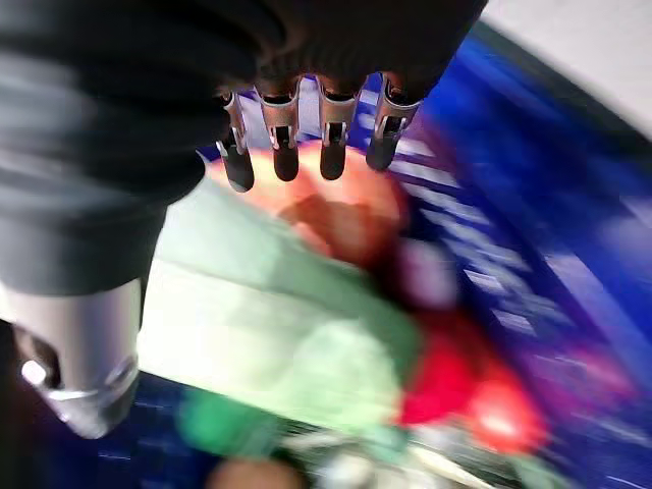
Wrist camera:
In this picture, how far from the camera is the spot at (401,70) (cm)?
8.2 cm
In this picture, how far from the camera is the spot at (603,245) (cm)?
14.1 cm
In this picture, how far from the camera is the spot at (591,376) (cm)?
16.4 cm
